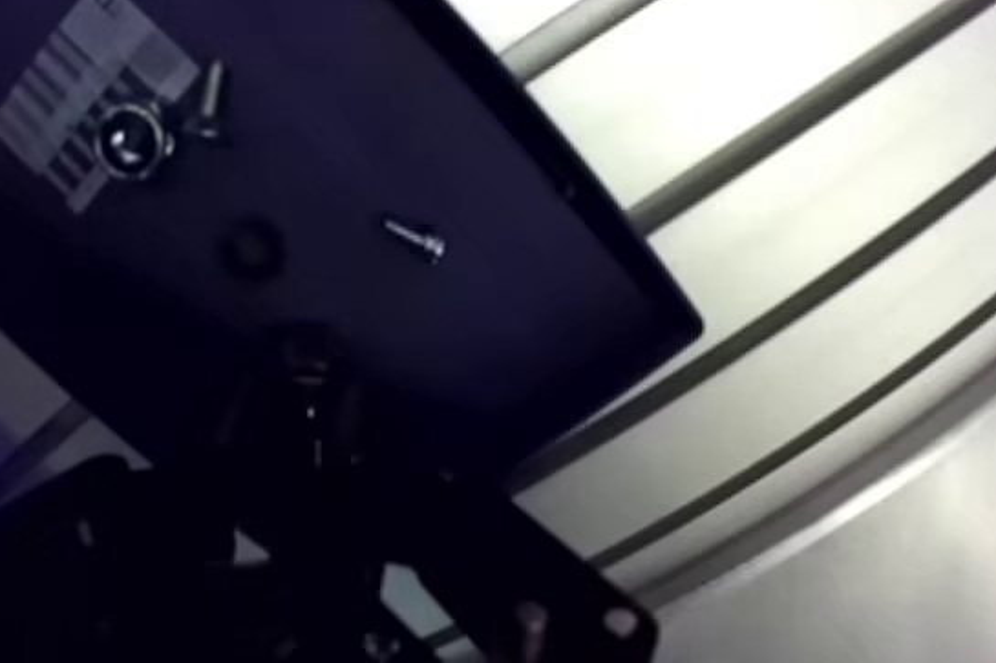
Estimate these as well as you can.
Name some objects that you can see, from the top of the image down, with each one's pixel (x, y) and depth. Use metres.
silver metal screw: [203, 125]; 0.144 m
shiny metal nut: [132, 141]; 0.146 m
silver metal screw: [432, 247]; 0.160 m

